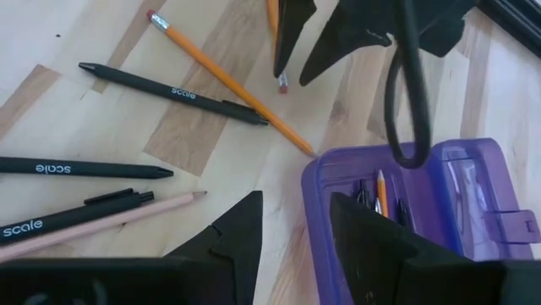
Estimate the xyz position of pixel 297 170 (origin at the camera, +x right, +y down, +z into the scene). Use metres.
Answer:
(0.023, 0.014, 0.246)

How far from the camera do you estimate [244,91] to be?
0.239 m

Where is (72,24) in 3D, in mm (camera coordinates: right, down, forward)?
(-149, -98, 203)

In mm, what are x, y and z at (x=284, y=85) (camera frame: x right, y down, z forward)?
(12, -64, 257)

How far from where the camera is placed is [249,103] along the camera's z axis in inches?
9.46

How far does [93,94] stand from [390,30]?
0.220m

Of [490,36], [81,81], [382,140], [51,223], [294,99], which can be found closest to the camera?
[51,223]

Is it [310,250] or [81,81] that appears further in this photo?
[310,250]

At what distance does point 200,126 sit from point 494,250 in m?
0.366

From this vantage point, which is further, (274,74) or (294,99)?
(294,99)

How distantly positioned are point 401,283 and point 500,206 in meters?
0.376

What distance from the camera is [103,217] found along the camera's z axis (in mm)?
182

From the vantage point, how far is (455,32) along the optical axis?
19.3 centimetres

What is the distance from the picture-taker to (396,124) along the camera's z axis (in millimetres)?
303

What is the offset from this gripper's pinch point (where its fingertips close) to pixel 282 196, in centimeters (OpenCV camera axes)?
(-0.1, 1.8, 12.7)

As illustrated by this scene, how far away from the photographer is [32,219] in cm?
16.6

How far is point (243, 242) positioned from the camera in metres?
0.066

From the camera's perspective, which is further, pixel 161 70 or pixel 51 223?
pixel 161 70

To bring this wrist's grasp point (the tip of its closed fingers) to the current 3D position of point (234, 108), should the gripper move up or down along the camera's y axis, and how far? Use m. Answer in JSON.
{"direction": "up", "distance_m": 0.056}

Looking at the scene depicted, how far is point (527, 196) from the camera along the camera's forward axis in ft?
1.193

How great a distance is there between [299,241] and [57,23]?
0.822 ft

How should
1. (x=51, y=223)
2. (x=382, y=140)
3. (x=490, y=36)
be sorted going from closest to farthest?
1. (x=51, y=223)
2. (x=382, y=140)
3. (x=490, y=36)

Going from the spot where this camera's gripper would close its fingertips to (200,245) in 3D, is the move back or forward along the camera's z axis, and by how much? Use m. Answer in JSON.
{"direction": "back", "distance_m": 0.045}

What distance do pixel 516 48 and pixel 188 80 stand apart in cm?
51.2

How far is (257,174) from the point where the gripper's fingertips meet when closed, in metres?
0.125

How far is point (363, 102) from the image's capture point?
0.292 m

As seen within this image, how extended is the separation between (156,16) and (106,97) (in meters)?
0.080
